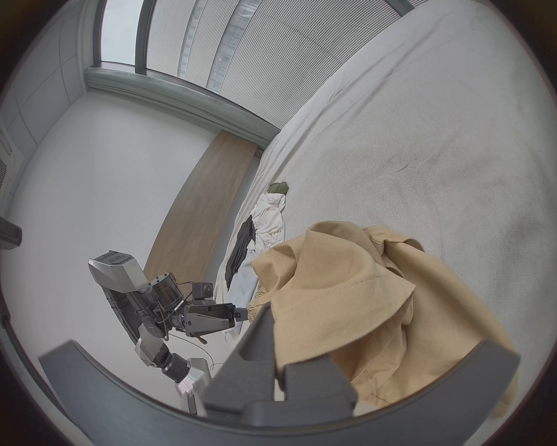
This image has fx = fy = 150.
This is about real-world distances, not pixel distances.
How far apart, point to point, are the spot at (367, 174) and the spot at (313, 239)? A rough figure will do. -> 190 millimetres.
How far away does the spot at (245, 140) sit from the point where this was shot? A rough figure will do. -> 1311 millimetres.
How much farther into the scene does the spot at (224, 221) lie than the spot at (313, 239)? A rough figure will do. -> 914 millimetres.
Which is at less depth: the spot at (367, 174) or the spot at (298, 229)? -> The spot at (367, 174).
